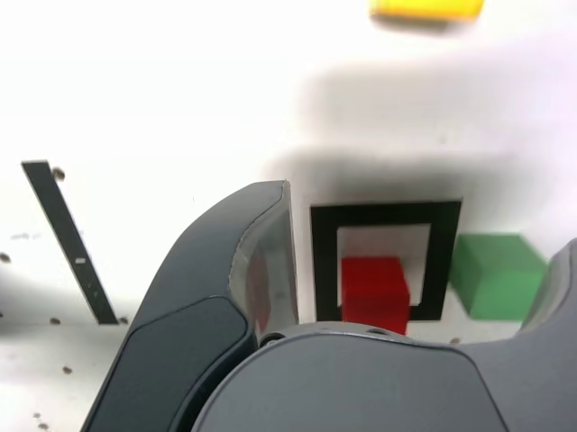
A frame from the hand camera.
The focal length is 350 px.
> Is it the thin black strip @ <70, 240> or the green cube @ <497, 274> that's farther from the camera?
the thin black strip
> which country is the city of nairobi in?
kenya
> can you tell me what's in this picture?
a dark grey gripper is over a white surface with a few coloured blocks, a black square frame and a thin dark strip on it.
> From this vantage point, how far off is the point at <573, 189>?
8.4 inches
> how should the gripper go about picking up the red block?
line the fingers up with two opposite sides, then close them gently.
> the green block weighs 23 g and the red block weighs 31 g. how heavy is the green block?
23 g
> depth from camera for the red cube @ <372, 287>
8.7 inches
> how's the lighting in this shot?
it's very bright, with the white surface washed out in places.
